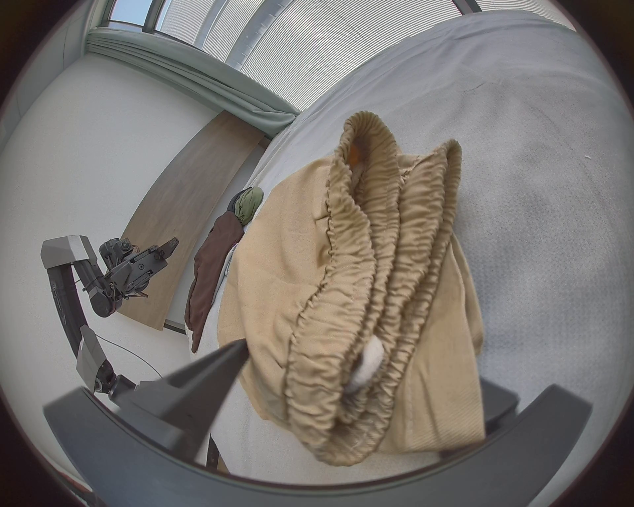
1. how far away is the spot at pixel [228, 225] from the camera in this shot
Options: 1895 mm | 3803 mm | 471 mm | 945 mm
471 mm
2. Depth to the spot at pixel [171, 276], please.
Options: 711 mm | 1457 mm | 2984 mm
711 mm
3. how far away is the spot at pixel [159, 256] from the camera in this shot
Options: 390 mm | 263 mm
263 mm
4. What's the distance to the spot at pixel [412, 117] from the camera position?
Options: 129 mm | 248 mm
129 mm
